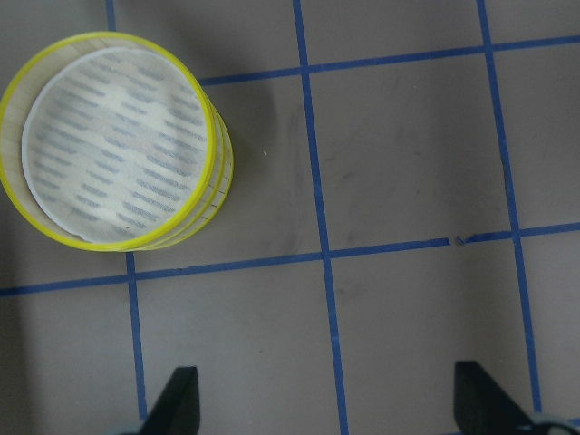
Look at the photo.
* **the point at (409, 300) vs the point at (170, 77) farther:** the point at (409, 300)
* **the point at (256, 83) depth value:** 534 millimeters
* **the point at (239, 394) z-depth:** 515 millimeters
